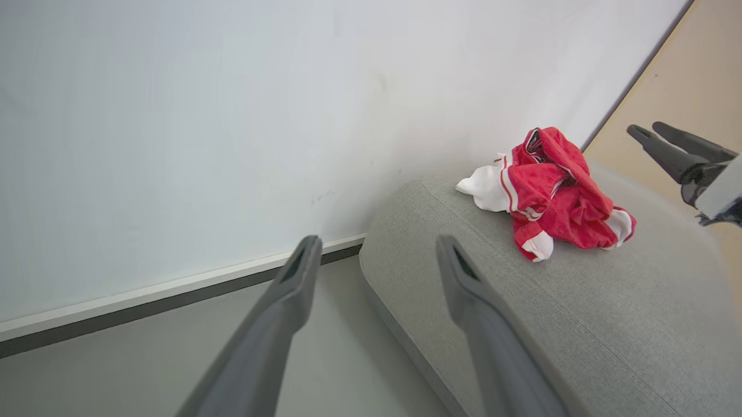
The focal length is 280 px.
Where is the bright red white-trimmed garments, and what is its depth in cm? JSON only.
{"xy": [556, 196], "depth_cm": 37.8}
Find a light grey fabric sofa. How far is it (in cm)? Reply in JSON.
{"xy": [579, 324], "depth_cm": 32.0}
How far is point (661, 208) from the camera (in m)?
0.60
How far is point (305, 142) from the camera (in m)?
0.45
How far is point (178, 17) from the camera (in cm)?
27.0
